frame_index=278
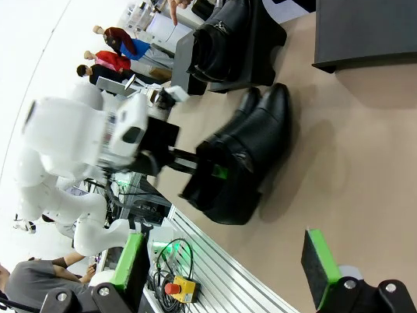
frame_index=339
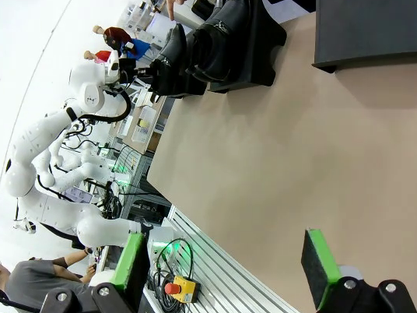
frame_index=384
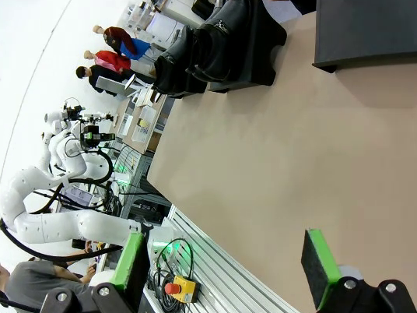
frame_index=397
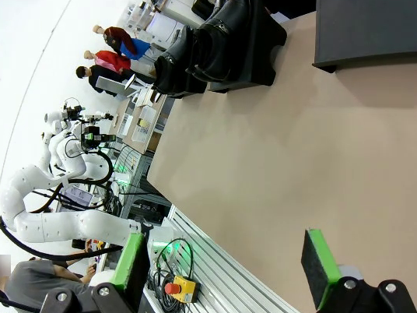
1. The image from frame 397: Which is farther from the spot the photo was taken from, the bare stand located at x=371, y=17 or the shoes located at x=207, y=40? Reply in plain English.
The shoes is further.
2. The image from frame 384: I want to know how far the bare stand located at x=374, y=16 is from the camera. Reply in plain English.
Looks like 32.9 centimeters.
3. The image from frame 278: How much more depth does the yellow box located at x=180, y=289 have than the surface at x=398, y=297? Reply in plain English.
It's 77.1 centimeters deeper.
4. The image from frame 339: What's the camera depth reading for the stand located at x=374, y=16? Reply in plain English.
It's 32.9 centimeters away.
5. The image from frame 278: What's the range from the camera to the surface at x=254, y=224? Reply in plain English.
Close to 53.9 centimeters.
